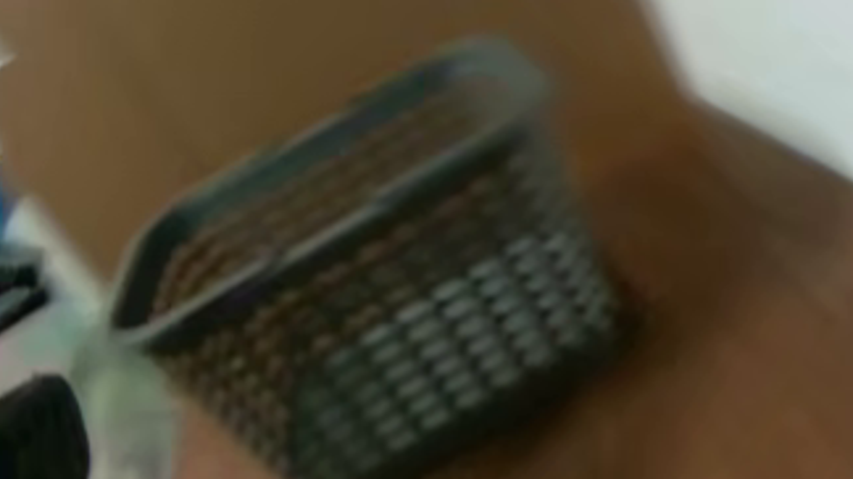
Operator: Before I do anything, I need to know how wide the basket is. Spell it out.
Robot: fourteen inches
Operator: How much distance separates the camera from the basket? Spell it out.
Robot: twenty-seven inches
